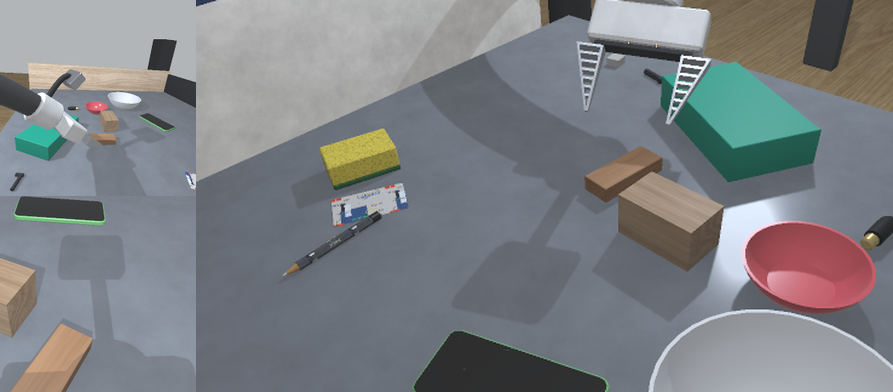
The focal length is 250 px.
Operator: what is distance between the phone at pixel <59, 211> and pixel <115, 349>
Robot: Somewhere around 273 mm.
Operator: I'd like to know the distance between the block at pixel <48, 378> and pixel <134, 250>.
Robot: The distance is about 250 mm.
Operator: Looking at this photo, what's the depth of the phone at pixel <59, 211>?
Robot: About 430 mm from the camera.
Operator: Which is at a greater distance from the camera, the block at pixel <48, 378> or pixel <133, 347>?
Robot: Pixel <133, 347>.
Operator: Judge whether pixel <134, 220> lies more than 300 mm away from the camera. Return a boolean.
Robot: true
